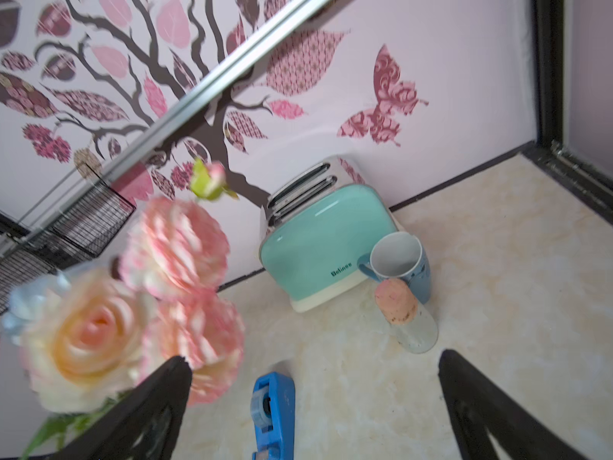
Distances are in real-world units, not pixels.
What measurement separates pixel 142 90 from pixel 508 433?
64.6 centimetres

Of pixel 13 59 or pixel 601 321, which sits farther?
pixel 13 59

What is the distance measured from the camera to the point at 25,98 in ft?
1.68

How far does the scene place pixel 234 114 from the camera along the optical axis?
1.757 ft

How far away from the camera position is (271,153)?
586mm

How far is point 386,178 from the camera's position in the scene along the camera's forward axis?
0.61m

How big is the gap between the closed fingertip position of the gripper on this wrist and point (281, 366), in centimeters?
47.5

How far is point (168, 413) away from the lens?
0.09 m

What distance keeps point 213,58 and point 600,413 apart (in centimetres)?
69.2

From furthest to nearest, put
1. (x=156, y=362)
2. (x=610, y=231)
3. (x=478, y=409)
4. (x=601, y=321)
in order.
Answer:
(x=610, y=231) → (x=601, y=321) → (x=156, y=362) → (x=478, y=409)

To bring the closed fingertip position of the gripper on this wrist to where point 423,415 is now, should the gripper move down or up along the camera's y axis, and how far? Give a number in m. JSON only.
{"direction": "down", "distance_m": 0.180}

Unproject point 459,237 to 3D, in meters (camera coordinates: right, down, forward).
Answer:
(0.284, 0.012, 0.469)

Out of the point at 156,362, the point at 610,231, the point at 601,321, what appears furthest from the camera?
the point at 610,231

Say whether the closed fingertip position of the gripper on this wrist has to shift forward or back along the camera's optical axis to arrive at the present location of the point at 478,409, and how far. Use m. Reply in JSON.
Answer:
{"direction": "back", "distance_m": 0.022}

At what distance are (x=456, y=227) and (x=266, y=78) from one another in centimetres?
45.3

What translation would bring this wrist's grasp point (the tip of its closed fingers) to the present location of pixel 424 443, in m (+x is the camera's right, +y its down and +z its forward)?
(0.144, 0.200, 0.229)

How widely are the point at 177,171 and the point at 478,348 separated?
2.193 ft

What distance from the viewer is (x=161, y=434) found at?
0.09 metres

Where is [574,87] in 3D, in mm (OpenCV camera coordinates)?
(459, -227, 418)

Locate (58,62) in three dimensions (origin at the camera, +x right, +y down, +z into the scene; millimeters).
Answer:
(-452, -286, 472)

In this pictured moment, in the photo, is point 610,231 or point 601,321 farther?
point 610,231

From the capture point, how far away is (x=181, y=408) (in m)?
0.09

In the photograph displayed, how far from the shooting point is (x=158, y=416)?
3.27 inches

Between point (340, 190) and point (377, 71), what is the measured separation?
0.24 metres

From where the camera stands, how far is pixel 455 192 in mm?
539

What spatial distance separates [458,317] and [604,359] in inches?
5.80
